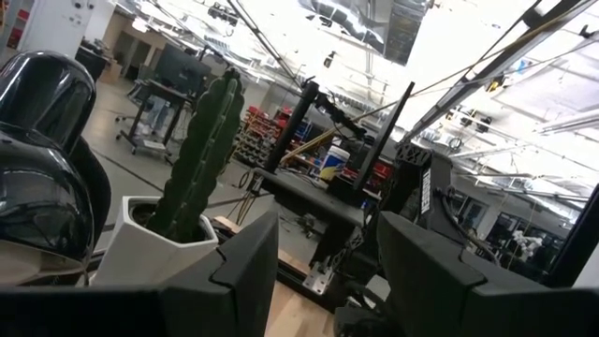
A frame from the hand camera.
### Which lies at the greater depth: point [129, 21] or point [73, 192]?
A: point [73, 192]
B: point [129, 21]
B

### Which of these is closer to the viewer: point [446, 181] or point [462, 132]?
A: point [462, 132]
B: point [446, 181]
B

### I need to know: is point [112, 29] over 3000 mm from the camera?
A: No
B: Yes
B

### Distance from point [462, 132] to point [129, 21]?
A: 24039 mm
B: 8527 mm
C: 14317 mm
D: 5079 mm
D

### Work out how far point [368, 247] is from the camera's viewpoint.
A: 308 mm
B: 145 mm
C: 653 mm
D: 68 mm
C

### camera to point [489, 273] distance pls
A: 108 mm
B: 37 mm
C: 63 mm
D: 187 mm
C

